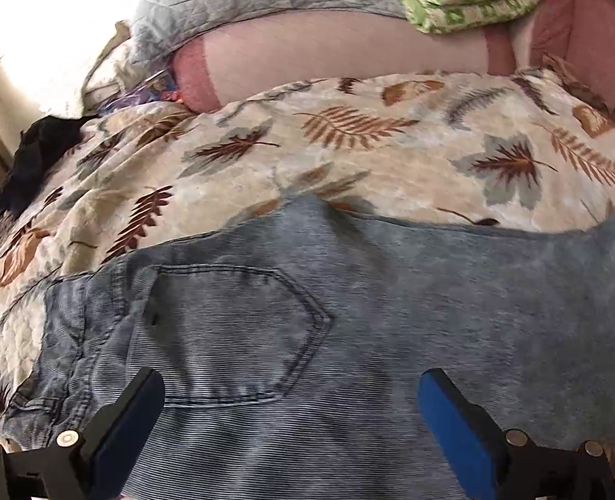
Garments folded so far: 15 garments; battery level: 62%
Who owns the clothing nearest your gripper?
I can't tell that from the photo.
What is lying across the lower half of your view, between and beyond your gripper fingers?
It is a pair of blue-grey denim trousers with a back pocket showing.
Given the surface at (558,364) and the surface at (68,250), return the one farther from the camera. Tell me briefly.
The surface at (68,250) is the farther one.
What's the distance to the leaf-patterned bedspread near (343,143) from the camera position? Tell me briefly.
It's roughly 0.403 m from the lens.
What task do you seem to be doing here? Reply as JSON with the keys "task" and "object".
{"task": "handling or folding clothing on a bed", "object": "denim trousers"}
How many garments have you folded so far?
15 garments
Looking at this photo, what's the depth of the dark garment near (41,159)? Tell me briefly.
Maybe 0.559 m.
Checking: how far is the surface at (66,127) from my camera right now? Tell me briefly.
Depth: 0.597 m.
